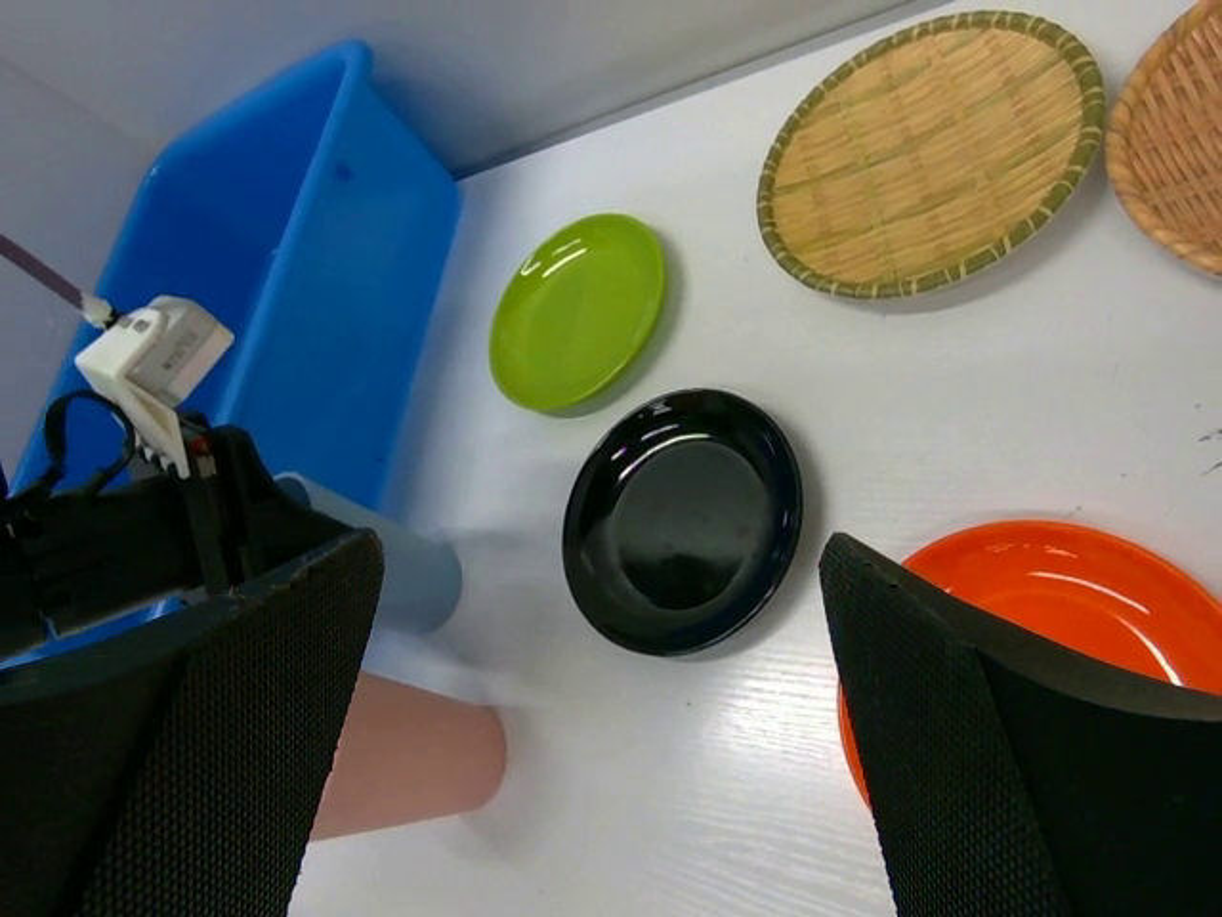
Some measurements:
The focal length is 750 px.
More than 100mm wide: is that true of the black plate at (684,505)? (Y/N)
Y
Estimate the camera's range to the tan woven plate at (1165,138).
333mm
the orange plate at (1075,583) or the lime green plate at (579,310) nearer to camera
the orange plate
